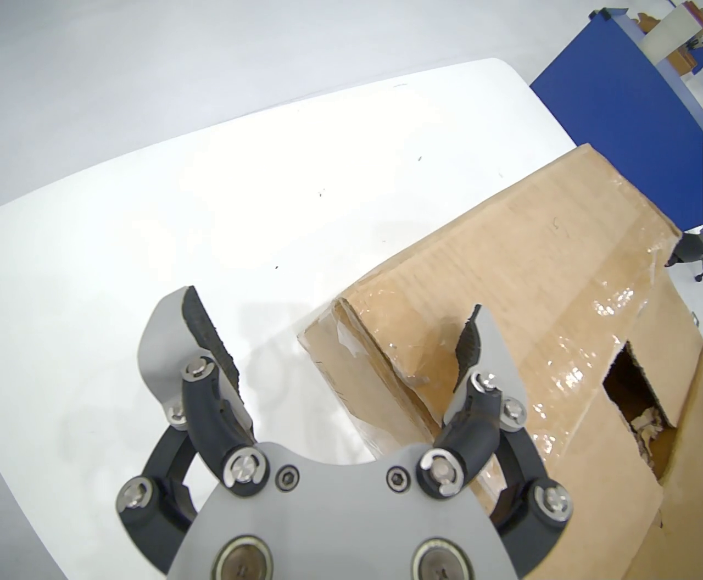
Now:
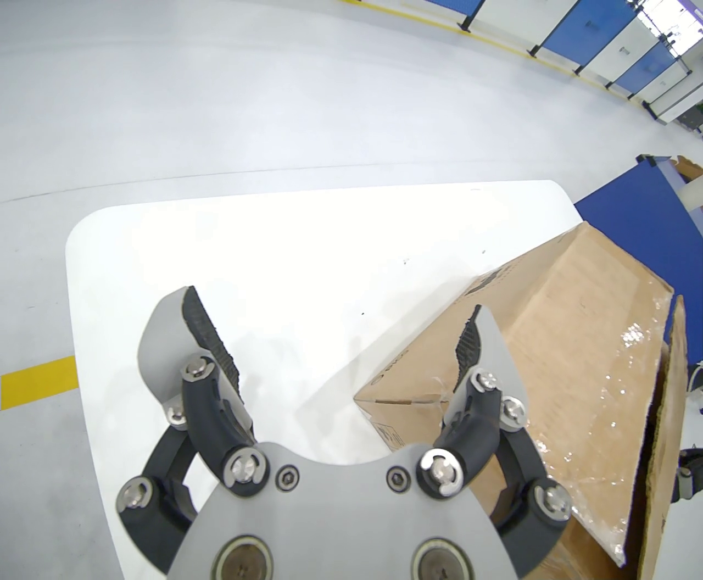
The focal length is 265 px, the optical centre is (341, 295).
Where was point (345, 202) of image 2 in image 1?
[231, 138]
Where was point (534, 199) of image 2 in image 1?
[476, 83]
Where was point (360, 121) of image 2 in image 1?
[282, 48]
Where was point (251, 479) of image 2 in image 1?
on the gripper
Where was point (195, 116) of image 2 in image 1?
[94, 95]
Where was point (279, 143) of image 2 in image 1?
[195, 98]
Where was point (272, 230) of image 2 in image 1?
[141, 197]
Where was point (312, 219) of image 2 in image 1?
[191, 170]
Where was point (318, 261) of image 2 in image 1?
[208, 219]
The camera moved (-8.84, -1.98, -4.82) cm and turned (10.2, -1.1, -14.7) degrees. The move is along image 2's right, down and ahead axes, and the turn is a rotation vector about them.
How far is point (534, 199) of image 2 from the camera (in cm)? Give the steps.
In image 1: (476, 83)
Lens distortion: too large to triangulate
Depth by eye ≈ 59.2 cm
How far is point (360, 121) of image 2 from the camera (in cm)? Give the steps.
In image 1: (282, 48)
Lens distortion: too large to triangulate
Depth by eye ≈ 153.1 cm
